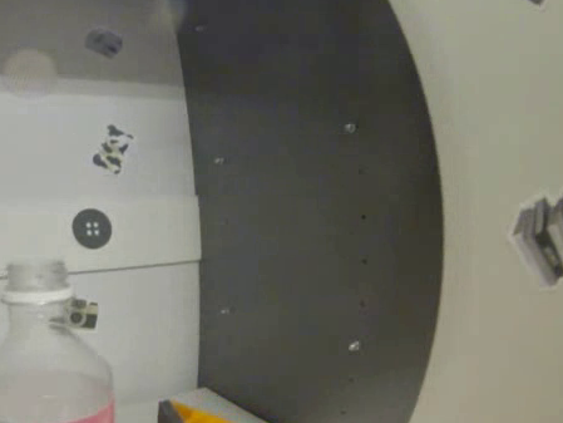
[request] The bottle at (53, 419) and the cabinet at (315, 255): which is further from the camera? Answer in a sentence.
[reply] Looking at the bottle at (53, 419) and the cabinet at (315, 255), the one further back is the cabinet.
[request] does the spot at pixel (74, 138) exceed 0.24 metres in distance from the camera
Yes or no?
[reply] Yes.
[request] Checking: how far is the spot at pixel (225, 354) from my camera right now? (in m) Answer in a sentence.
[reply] The spot at pixel (225, 354) appears at a camera distance of 0.413 metres.
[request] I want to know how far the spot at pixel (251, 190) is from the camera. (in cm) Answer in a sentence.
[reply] Measured from the camera, the spot at pixel (251, 190) is 38.6 centimetres away.
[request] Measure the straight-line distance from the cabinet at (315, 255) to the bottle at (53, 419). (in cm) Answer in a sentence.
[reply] A string stretched from the cabinet at (315, 255) to the bottle at (53, 419) would measure 24.1 centimetres.
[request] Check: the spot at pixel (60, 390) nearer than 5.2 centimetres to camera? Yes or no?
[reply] No.
